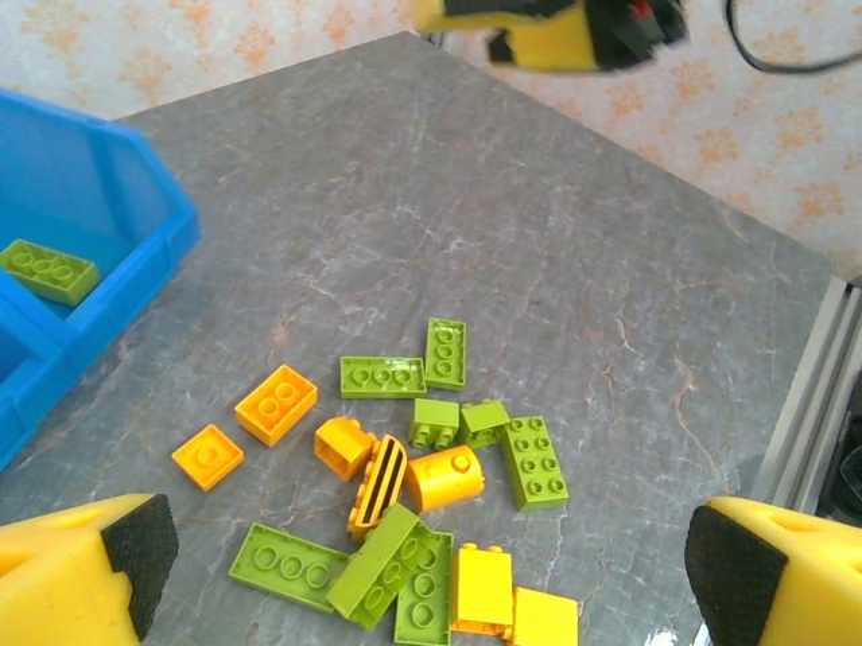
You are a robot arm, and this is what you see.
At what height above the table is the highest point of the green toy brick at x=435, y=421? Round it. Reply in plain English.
Its top is 0.03 m up.
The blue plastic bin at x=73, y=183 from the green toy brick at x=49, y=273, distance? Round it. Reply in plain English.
Just about 0.08 m.
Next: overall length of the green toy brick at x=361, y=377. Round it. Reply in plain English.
Approximately 0.06 m.
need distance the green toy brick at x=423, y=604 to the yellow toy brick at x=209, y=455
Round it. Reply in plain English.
Just about 0.16 m.
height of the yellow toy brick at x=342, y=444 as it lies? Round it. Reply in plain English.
It stands 0.03 m high.
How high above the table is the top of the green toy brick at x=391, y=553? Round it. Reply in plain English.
It reaches 0.05 m.
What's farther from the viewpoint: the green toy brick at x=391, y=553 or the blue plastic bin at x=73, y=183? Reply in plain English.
The blue plastic bin is more distant.
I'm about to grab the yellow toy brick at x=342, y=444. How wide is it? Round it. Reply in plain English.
The yellow toy brick at x=342, y=444: about 0.04 m.
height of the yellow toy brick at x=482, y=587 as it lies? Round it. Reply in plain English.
I'd say 0.03 m.
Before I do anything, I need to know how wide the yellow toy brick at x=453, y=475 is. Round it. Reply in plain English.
Around 0.03 m across.
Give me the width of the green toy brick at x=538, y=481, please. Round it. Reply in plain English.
Approximately 0.03 m.
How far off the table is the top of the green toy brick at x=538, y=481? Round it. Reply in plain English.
Its top is 0.02 m up.
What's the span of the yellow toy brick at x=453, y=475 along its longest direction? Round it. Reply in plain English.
About 0.05 m, I think.
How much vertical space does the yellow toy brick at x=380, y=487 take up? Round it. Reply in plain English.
I'd say 0.03 m.
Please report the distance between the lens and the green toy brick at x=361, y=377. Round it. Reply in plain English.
Its depth is about 0.41 m.
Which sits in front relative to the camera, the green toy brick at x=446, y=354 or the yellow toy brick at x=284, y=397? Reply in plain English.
The yellow toy brick is nearer.
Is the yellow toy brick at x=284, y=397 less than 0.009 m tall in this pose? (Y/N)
N
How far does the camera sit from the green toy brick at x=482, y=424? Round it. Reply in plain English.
It's roughly 0.37 m from the lens.
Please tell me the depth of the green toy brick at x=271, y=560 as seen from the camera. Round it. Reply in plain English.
Roughly 0.31 m from the viewpoint.
